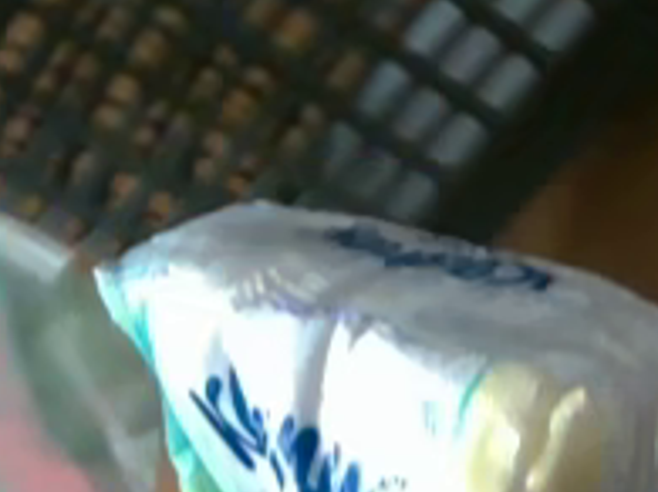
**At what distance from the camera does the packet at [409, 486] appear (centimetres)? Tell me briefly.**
In this image, the depth of the packet at [409, 486] is roughly 7.1 cm.

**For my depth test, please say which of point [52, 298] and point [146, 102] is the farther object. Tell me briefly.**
Of point [52, 298] and point [146, 102], the one farther from the camera is point [52, 298].

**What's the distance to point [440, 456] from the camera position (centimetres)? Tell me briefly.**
The depth of point [440, 456] is 6.9 cm.

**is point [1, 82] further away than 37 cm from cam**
yes

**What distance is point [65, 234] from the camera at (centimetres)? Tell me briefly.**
From the viewpoint of this photo, point [65, 234] is 51.9 cm away.

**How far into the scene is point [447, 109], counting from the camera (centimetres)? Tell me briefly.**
Looking through the camera, point [447, 109] is about 50.0 cm away.

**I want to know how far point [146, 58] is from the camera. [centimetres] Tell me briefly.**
Point [146, 58] sits 47.4 cm from the camera.

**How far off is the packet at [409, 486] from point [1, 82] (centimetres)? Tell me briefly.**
The segment joining point [1, 82] and the packet at [409, 486] has a length of 43.2 cm.

